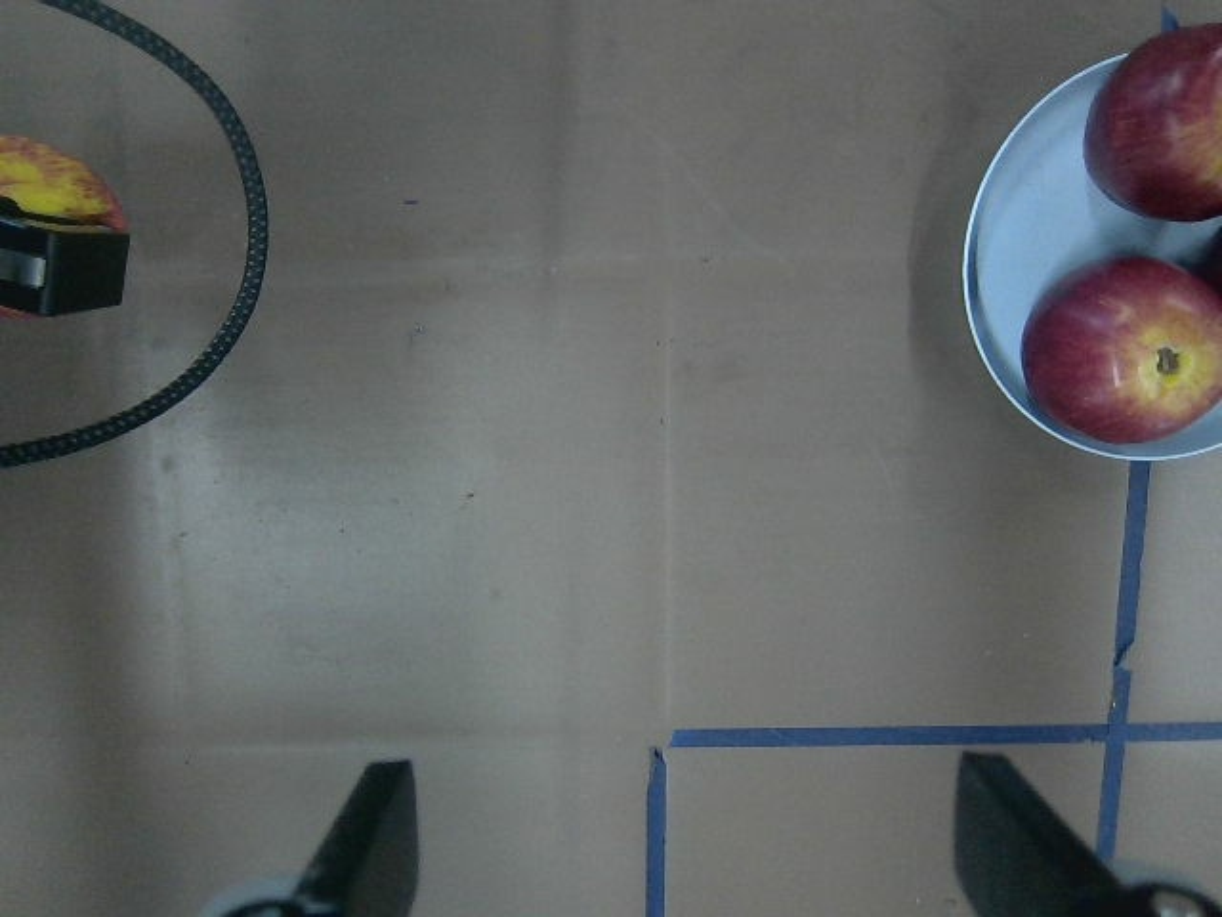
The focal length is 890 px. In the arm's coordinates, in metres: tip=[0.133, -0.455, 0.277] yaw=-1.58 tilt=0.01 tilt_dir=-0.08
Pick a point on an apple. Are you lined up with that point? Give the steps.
Apple: at (1121, 342)
Going straight down, the gripper lands at: (644, 526)
Error right in the image ≈ 0.191 m
Error up in the image ≈ 0.083 m
Image right, in the arm's axes = (cos(yaw), sin(yaw)) = (cos(-1.58), sin(-1.58)) = (-0.009, -1.000)
Image up, in the arm's axes = (-sin(yaw), cos(yaw)) = (1.000, -0.009)
Move = error right × image right + error up × image up = 0.191 × (-0.009, -1.000) + 0.083 × (1.000, -0.009) = (0.081, -0.192) m
New position = tip + move = (0.133, -0.455) + (0.081, -0.192) = (0.214, -0.647) m
Length of the move = √(0.081² + (-0.192)²) = 0.208 m
Lined up (within 0.02 m)? 0.208 ≥ 0.02, so no
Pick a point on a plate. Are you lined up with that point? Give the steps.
Plate: at (1041, 220)
Going straight down, the gripper lands at: (644, 526)
Error right in the image ≈ 0.187 m
Error up in the image ≈ 0.141 m
Image right, in the arm's axes = (cos(yaw), sin(yaw)) = (cos(-1.58), sin(-1.58)) = (-0.009, -1.000)
Image up, in the arm's axes = (-sin(yaw), cos(yaw)) = (1.000, -0.009)
Move = error right × image right + error up × image up = 0.187 × (-0.009, -1.000) + 0.141 × (1.000, -0.009) = (0.139, -0.188) m
New position = tip + move = (0.133, -0.455) + (0.139, -0.188) = (0.272, -0.643) m
Length of the move = √(0.139² + (-0.188)²) = 0.234 m
Lined up (within 0.02 m)? 0.234 ≥ 0.02, so no
